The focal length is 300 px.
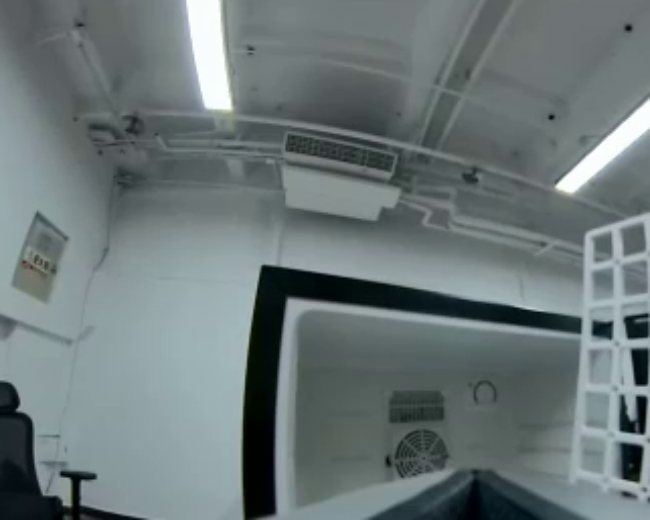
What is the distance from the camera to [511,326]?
246 millimetres

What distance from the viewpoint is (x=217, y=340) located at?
8.592 ft

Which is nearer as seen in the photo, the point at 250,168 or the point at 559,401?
the point at 559,401

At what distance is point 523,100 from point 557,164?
89.8 centimetres

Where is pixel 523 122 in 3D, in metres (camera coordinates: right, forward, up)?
(1.593, 2.250, 1.309)

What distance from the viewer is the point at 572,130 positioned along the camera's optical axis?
6.942ft

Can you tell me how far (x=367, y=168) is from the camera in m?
2.393

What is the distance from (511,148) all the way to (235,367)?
3.131m

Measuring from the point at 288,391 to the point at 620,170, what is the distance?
12.361ft

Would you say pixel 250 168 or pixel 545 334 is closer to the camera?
pixel 545 334

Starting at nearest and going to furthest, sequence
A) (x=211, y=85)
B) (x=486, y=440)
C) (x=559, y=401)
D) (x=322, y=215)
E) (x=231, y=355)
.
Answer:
(x=559, y=401) → (x=486, y=440) → (x=211, y=85) → (x=231, y=355) → (x=322, y=215)

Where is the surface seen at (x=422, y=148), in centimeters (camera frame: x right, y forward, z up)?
(66.5, 220.5, 85.1)

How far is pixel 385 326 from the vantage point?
0.252 m

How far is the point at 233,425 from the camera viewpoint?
236.2 centimetres

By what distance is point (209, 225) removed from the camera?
3013 mm

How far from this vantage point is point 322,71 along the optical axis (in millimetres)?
2291

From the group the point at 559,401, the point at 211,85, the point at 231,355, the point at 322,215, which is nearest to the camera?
the point at 559,401

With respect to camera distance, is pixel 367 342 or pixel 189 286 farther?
pixel 189 286

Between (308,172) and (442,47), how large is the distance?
129.8 centimetres

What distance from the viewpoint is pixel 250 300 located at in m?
2.740

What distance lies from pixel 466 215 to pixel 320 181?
128.2cm

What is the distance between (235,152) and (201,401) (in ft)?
6.649

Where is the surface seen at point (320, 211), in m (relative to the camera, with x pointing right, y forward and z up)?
(-0.043, 2.911, 0.437)
